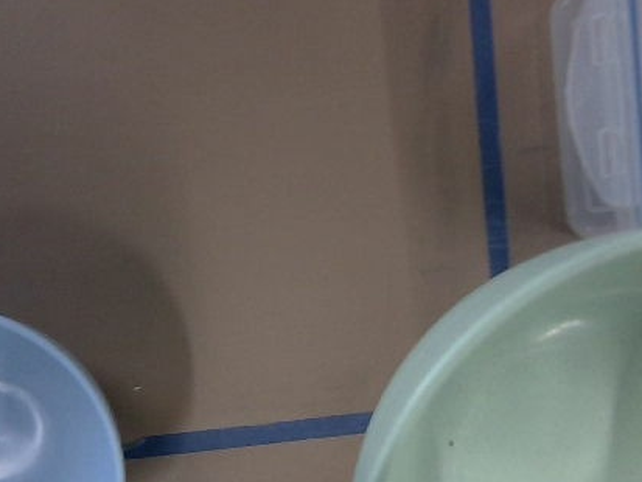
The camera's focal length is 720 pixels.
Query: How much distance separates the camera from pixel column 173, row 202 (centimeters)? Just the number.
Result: 32.7
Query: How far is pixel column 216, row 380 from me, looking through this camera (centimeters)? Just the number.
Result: 33.2
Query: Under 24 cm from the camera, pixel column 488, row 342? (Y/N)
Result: Y.
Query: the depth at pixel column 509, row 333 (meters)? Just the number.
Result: 0.172
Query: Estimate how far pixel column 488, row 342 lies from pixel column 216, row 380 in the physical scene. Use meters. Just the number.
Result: 0.187
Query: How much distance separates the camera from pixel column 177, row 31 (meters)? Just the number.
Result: 0.324
